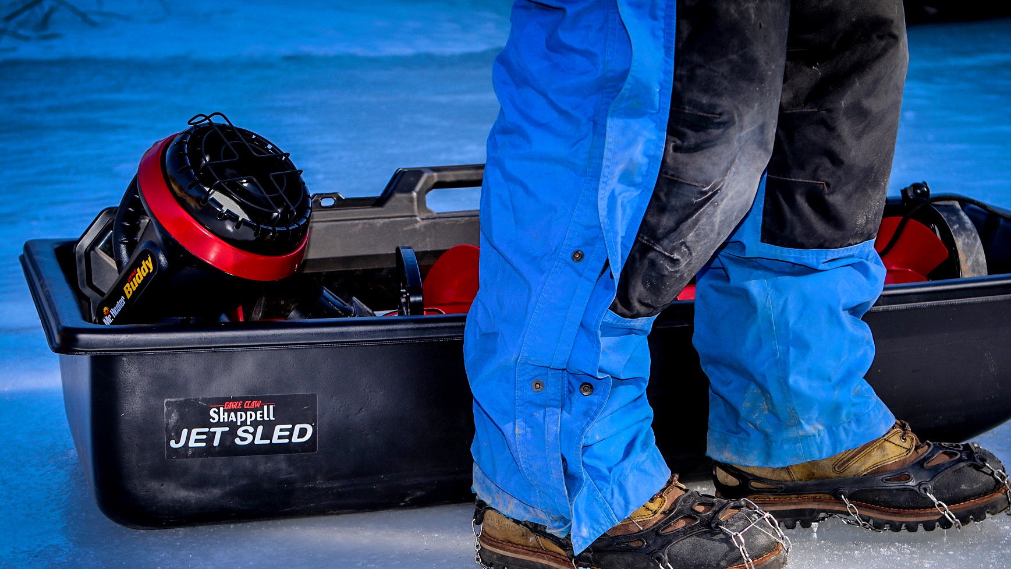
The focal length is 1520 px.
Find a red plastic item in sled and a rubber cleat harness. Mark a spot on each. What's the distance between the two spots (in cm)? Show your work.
Red plastic item in sled: pixel (908, 250), depth ≈ 203.3 cm
Rubber cleat harness: pixel (646, 553), depth ≈ 152.0 cm
Difference in the image plane ≈ 50.3 cm
Depth difference = 203.3 − 152.0 = 51.3 cm
Distance = √(difference in the image plane² + depth difference²) = √(50.3² + 51.3²) = 71.8 cm
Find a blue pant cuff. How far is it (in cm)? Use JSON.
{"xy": [798, 445], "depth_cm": 164.6}
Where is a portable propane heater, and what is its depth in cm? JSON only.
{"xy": [197, 229], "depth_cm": 155.3}
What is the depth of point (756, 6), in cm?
136.8
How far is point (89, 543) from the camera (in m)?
1.633
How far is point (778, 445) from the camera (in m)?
1.649
